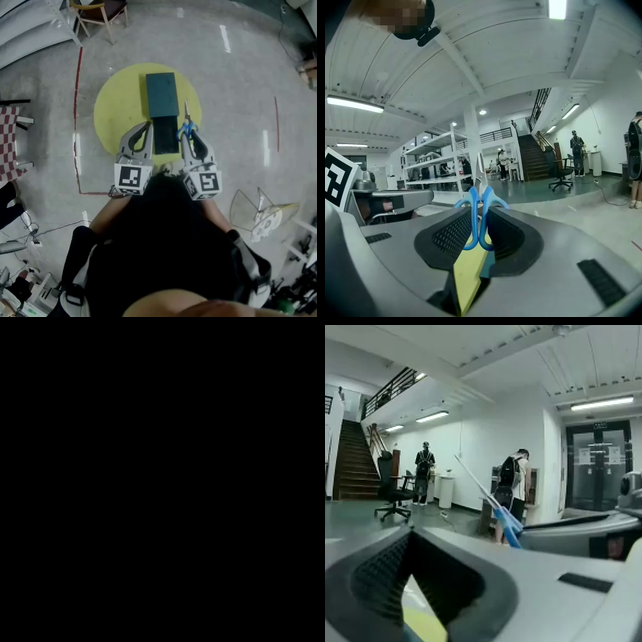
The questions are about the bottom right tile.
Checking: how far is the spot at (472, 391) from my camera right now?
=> ~9 feet
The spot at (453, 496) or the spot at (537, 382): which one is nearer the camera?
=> The spot at (537, 382)
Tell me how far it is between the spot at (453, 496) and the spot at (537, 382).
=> ~10 feet
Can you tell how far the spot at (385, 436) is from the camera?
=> ~14 feet
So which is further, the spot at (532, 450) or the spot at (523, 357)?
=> The spot at (532, 450)
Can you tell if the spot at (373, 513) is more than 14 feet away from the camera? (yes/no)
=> No
